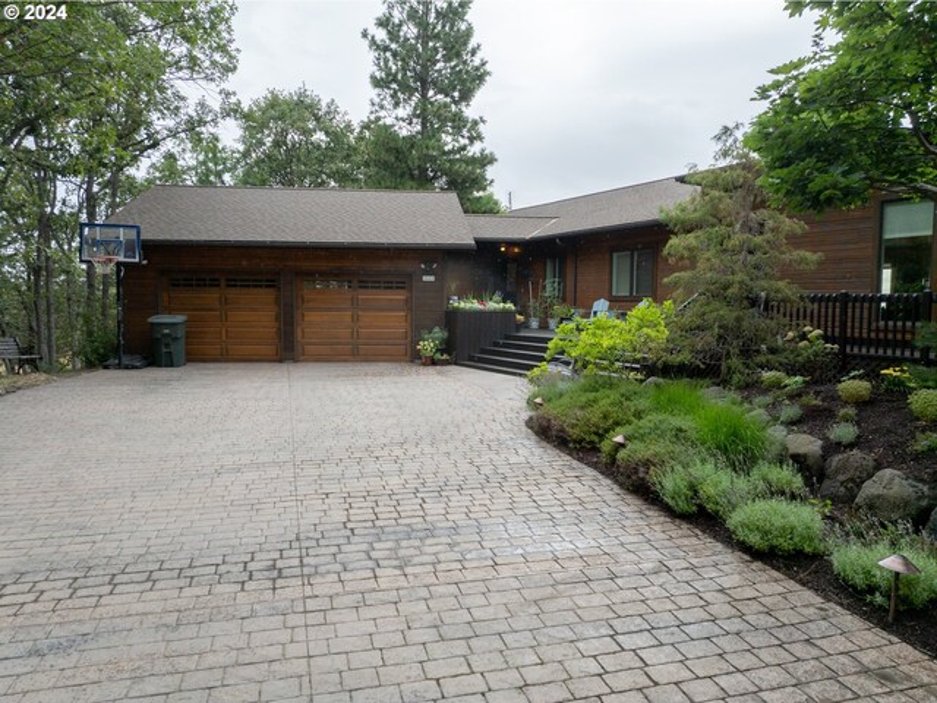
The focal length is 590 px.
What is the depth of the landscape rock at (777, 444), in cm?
479.3
